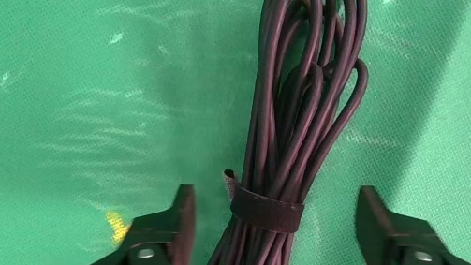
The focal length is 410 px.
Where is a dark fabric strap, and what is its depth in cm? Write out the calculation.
Position in the image: (265, 212)
Edge pixels: (229, 192), (299, 225)
Apparent size = sqrt((299 - 229)**2 + (225 - 192)**2) = 77 px
Physical size ~ 3.0 cm
Distance = focal length * physical size / apparent size = 410 * 3.0 / 77 = 16.0 cm
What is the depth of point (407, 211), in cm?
18.4
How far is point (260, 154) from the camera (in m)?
0.15
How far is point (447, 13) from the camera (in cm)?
16.6
